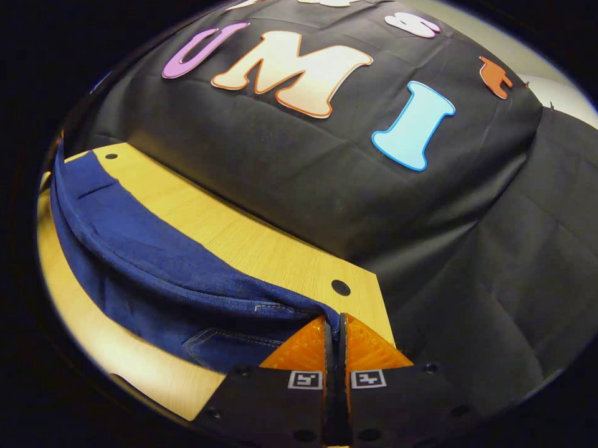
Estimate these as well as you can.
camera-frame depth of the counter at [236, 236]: 0.45m
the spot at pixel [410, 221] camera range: 0.50m
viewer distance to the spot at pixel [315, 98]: 0.36m
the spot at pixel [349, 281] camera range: 0.49m
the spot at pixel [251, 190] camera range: 0.49m
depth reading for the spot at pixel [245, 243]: 0.44m
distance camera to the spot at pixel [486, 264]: 0.42m
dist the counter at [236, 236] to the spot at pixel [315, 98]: 0.39m
